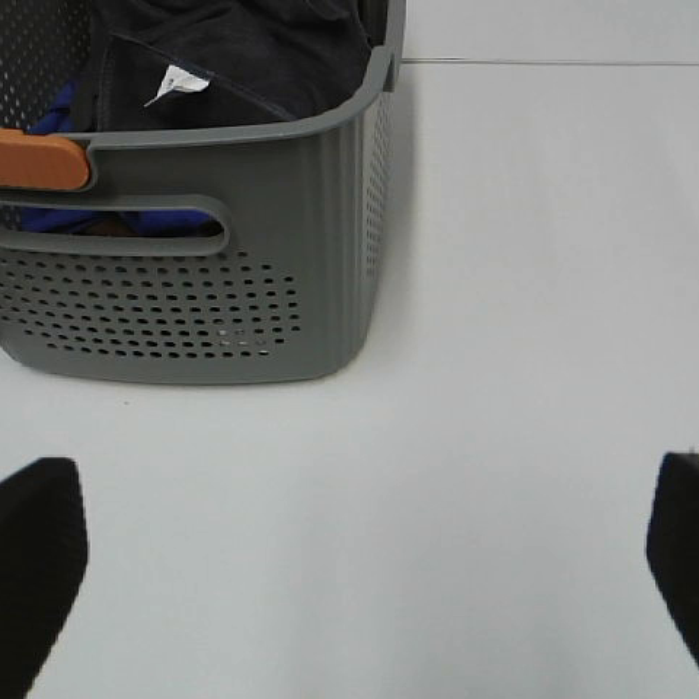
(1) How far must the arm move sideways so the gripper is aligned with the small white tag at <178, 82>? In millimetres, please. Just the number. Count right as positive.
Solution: -111
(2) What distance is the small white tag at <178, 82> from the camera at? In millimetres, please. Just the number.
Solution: 440
